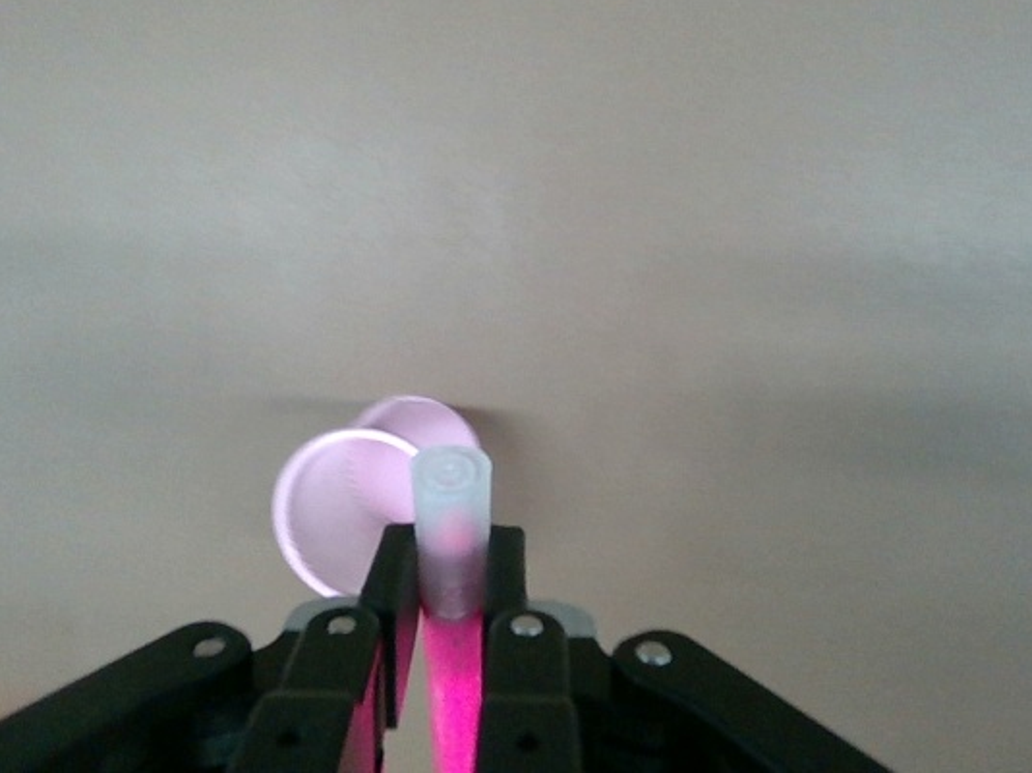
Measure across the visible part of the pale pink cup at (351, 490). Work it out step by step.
Physical size: about 12.1 cm
Opposite edges: (290, 566), (427, 398)
Apparent size = sqrt((427 - 290)^2 + (566 - 398)^2) = 217 px
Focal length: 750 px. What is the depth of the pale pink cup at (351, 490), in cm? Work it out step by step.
Distance from the camera = focal length * physical size / apparent size = 750 * 12.1 / 217 = 41.8 cm
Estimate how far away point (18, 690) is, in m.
0.508
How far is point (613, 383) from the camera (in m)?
0.429
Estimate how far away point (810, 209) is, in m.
0.405
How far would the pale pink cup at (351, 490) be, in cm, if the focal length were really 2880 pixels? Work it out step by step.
Distance from the camera = focal length * physical size / apparent size = 2880 * 12.1 / 217 = 160.6 cm
